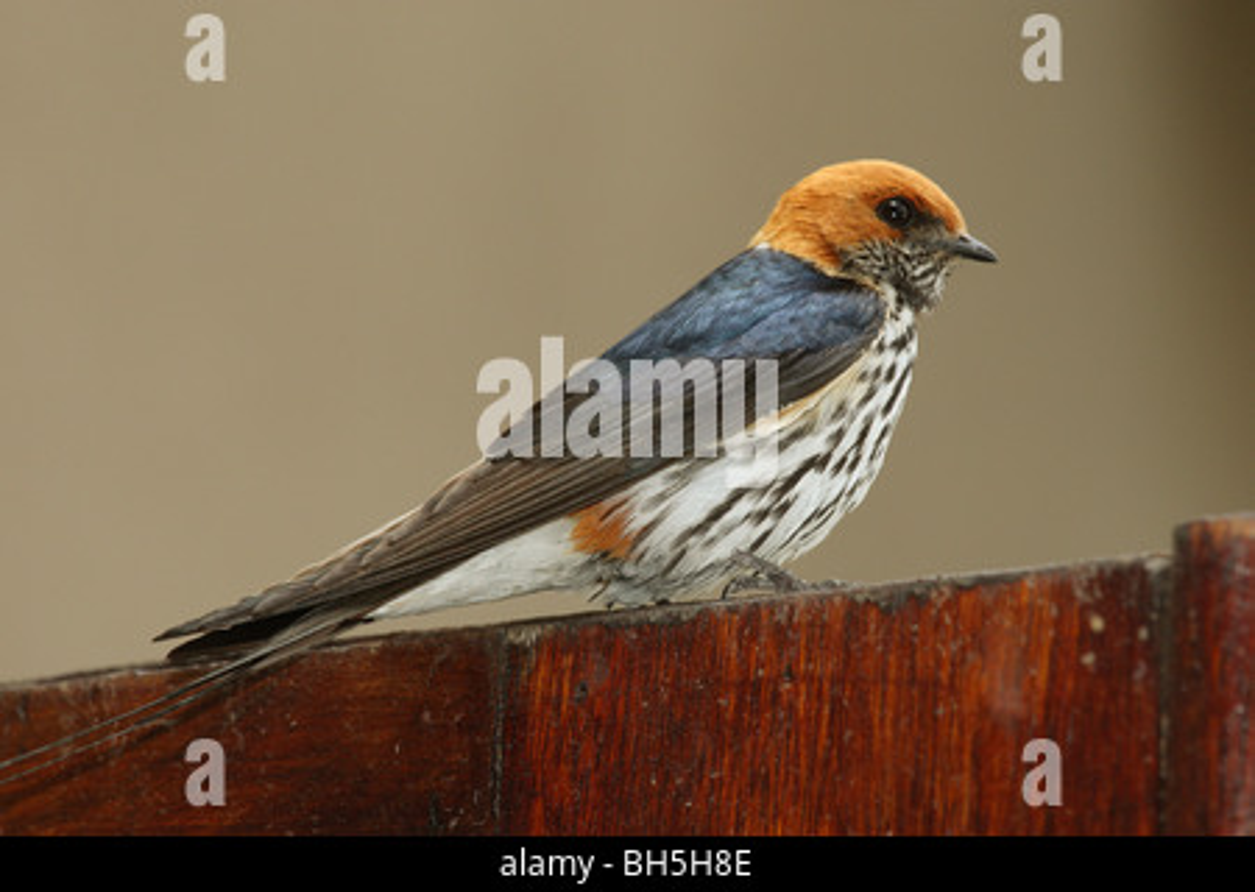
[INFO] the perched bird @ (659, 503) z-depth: 15.9 in
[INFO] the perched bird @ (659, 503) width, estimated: 1.8 in
